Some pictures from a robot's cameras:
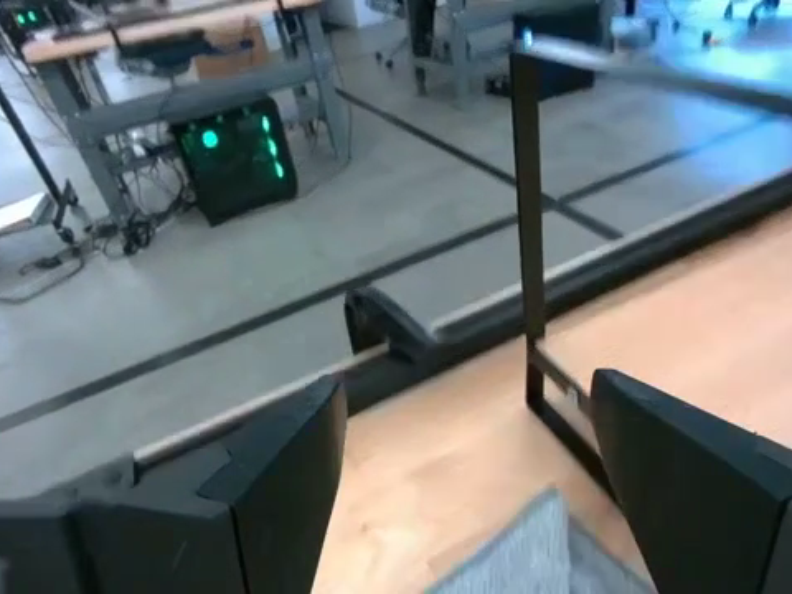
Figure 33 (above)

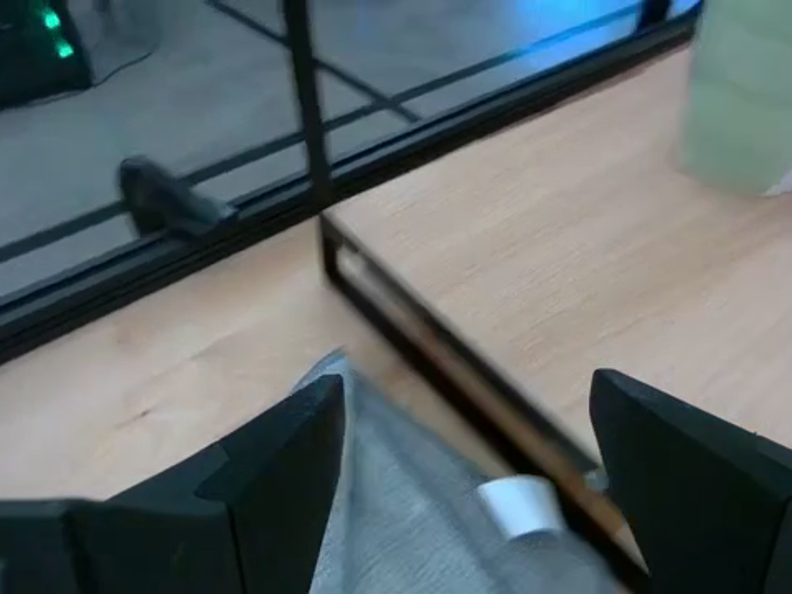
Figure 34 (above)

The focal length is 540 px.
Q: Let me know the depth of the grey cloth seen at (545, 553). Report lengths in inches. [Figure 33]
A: 7.5
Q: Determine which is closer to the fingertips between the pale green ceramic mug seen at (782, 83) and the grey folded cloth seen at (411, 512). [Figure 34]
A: grey folded cloth
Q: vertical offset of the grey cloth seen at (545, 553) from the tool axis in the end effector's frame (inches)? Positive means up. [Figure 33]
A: -3.7
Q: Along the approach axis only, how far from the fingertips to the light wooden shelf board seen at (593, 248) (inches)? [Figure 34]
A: 5.0
